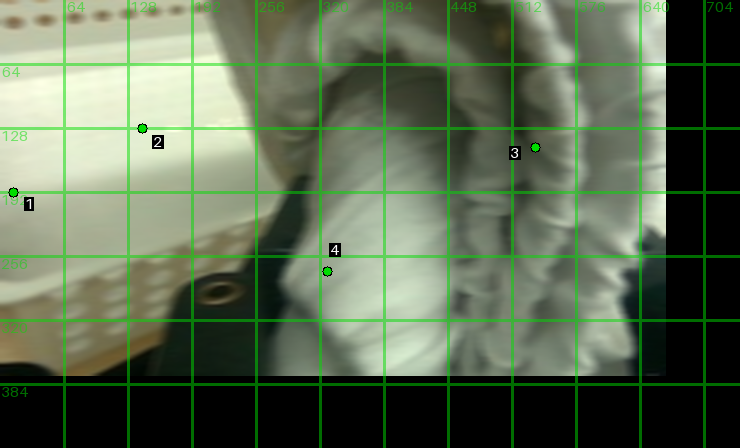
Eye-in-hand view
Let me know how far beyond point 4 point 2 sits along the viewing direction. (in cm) 23.9
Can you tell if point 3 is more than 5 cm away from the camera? yes
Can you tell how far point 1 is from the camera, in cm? 26.7
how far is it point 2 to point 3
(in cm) 28.3
